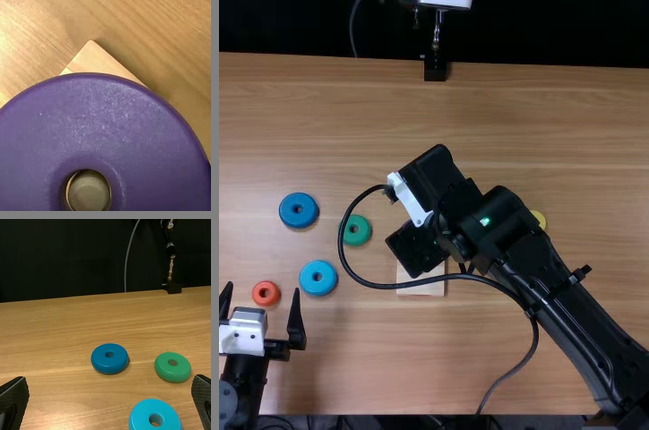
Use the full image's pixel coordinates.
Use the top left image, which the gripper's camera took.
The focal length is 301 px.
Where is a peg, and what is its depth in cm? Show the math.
Location: (88, 194)
Edges: (65, 194), (110, 194)
Apparent span = 110 - 65 = 45 px
Physical span: about 1.3 cm
Depth = focal length * physical span / apparent span = 301 * 1.3 / 45 = 8.7 cm
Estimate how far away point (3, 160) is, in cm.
8.6
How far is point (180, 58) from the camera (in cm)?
27.6
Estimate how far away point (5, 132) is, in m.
0.087
